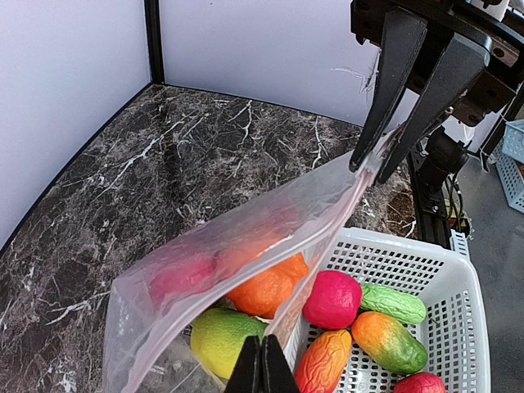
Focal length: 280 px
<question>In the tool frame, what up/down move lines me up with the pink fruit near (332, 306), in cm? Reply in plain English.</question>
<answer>The gripper should go 14.7 centimetres down.</answer>
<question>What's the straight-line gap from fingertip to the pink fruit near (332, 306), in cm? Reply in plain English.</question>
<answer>Looks like 23.2 centimetres.</answer>
